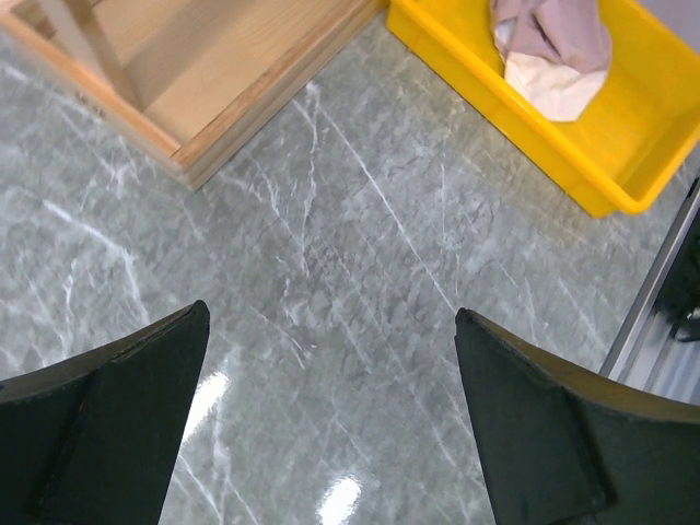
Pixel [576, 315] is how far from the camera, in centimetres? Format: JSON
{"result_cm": 45.8}
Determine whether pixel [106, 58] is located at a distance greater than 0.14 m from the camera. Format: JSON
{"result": true}
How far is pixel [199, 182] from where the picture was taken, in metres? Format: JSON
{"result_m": 0.416}
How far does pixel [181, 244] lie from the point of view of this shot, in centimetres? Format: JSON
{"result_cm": 40.7}
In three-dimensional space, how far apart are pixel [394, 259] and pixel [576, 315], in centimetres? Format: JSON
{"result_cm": 20.9}
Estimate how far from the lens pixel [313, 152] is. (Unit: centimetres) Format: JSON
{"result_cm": 45.6}
